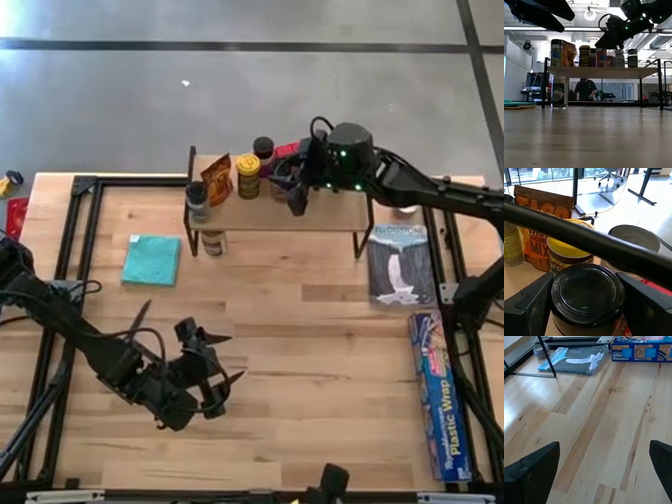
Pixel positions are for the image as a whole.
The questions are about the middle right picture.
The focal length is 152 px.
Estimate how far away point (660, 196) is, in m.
2.902
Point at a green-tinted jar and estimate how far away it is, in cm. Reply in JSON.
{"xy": [507, 240], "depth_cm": 21.4}
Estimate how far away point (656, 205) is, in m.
2.626
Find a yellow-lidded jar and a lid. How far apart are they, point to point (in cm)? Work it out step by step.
Yellow-lidded jar: at (569, 249), depth ~ 13.1 cm
Lid: at (558, 301), depth ~ 8.7 cm
Offset in the image plane ~ 3.1 cm
Depth offset = 13.1 - 8.7 = 4.4 cm
Distance = sqrt(offset in the image plane**2 + depth offset**2) = sqrt(3.1**2 + 4.4**2) = 5.4 cm
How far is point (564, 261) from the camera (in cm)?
13.9
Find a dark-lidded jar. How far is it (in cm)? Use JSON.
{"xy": [587, 291], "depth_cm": 9.1}
